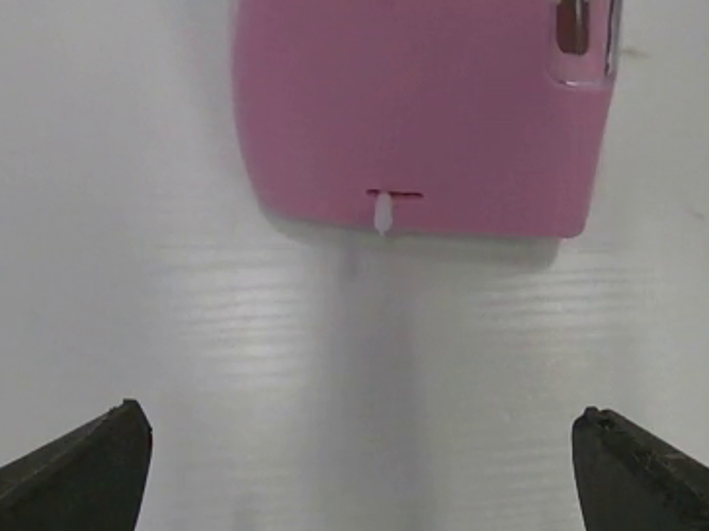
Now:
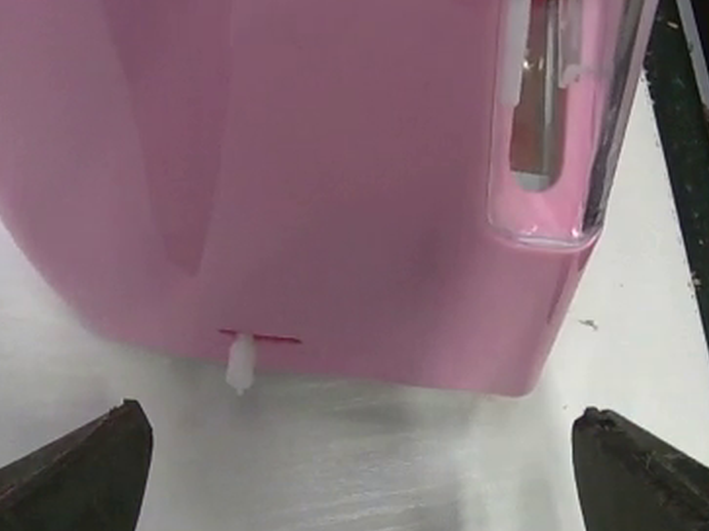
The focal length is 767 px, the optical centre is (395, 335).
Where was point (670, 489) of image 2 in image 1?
on the gripper
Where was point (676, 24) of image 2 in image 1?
out of view
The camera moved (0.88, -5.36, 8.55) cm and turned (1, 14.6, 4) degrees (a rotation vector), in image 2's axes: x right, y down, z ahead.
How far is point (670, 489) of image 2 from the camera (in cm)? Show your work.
In image 1: it moves with the camera, so can't triangulate
Depth ≈ 10.2 cm
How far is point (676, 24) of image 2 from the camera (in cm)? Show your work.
In image 1: out of view, so can't triangulate
Depth ≈ 25.1 cm
